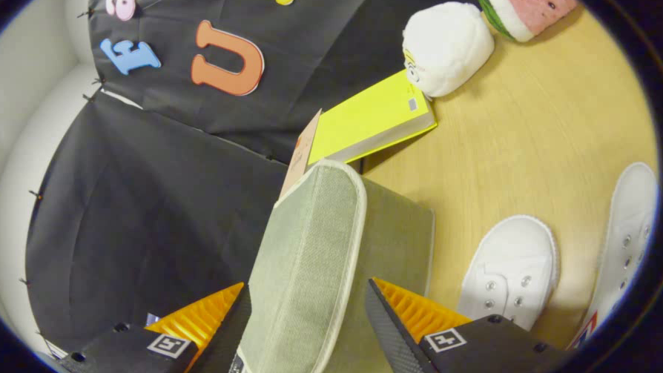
what is distance of the green fabric storage box at x=389, y=238 to the camera
Reply in plain English.
Answer: In this image, the depth of the green fabric storage box at x=389, y=238 is roughly 213 millimetres.
camera distance: the white plush toy at x=446, y=47 less than the yellow book at x=371, y=119? Return a boolean.
Answer: true
Tell which is farther away: the surface at x=302, y=286 or the surface at x=150, y=228. Reply in plain English.
Answer: Out of the surface at x=302, y=286 and the surface at x=150, y=228, the one further from the camera is the surface at x=150, y=228.
What's the straight distance from the surface at x=210, y=114 over to the yellow book at x=371, y=119? Reply in plain English.
Answer: The surface at x=210, y=114 and the yellow book at x=371, y=119 are 781 millimetres apart.
Camera distance of the surface at x=210, y=114? Reply in plain English.
Answer: Looking through the camera, the surface at x=210, y=114 is about 883 millimetres away.
depth from camera for the surface at x=293, y=332
Reply in plain English.
Answer: Relative to the camera, the surface at x=293, y=332 sits at a depth of 147 millimetres.
